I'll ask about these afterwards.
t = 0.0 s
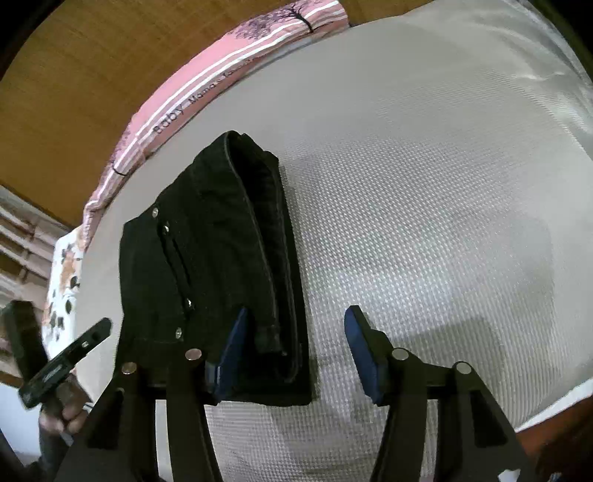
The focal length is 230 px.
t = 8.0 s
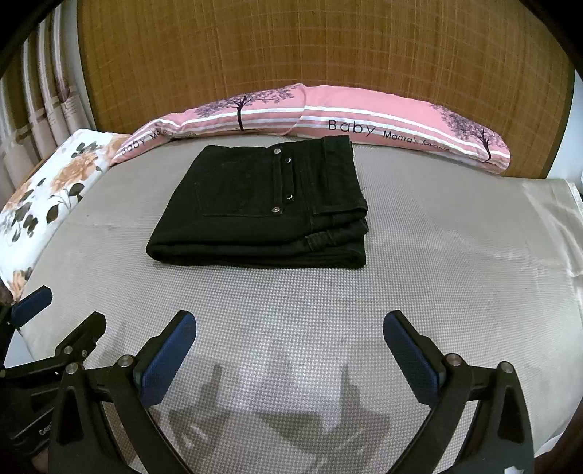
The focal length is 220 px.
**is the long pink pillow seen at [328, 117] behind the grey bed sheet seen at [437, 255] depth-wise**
Yes

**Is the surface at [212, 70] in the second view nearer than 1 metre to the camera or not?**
Yes

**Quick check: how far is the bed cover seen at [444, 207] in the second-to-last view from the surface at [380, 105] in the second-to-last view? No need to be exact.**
0.13 metres

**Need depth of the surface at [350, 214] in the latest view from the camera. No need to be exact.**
0.22 metres

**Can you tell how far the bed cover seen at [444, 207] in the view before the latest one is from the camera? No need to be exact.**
0.13 metres

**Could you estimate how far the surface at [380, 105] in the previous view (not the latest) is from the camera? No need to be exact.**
0.18 metres

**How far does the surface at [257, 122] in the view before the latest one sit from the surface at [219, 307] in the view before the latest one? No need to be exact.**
0.24 metres

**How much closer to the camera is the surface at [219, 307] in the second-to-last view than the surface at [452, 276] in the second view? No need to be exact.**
0.08 metres

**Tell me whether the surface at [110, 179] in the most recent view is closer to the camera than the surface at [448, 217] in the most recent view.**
No

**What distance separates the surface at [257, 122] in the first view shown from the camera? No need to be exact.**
0.26 metres

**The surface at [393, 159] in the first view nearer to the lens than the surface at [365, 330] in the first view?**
No

